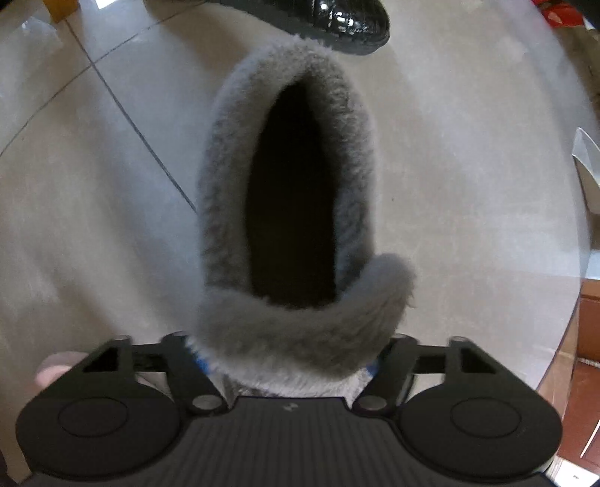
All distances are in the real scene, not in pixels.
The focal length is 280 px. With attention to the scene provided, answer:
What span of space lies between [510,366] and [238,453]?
1.467 ft

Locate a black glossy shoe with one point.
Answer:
(337, 18)

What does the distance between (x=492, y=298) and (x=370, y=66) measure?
29.2cm

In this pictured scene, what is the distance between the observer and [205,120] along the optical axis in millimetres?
178

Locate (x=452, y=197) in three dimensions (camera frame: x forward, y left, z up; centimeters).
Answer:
(24.4, -16.1, 6.3)

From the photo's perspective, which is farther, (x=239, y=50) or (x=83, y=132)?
(x=239, y=50)

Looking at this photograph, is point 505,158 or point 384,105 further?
point 505,158

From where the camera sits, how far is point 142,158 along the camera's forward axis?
0.550ft

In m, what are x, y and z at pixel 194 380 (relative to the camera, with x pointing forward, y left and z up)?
(0.066, 0.026, -0.032)

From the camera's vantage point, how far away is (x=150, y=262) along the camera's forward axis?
174 mm

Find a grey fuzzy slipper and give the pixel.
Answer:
(288,112)

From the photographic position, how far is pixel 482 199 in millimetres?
259

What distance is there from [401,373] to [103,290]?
0.190m

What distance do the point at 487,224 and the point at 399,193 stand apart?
138mm

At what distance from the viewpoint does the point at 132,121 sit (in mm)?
163

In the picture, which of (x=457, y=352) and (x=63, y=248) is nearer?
(x=457, y=352)

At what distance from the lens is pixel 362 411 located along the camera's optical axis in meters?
0.055

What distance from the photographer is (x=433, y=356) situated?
0.257 feet

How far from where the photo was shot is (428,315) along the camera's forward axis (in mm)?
241
